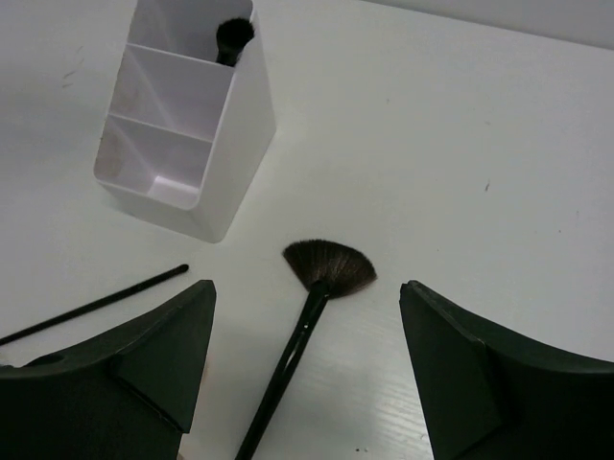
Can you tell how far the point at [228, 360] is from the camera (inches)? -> The camera is 11.6 inches from the point at [228, 360].
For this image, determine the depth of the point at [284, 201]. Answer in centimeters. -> The depth is 35.2 centimeters.
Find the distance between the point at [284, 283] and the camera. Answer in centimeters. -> Looks like 32.0 centimeters.
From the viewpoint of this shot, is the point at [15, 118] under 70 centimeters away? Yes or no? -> Yes.
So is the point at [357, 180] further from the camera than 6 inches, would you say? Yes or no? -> Yes.
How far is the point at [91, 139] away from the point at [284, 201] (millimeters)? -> Around 221 millimeters.
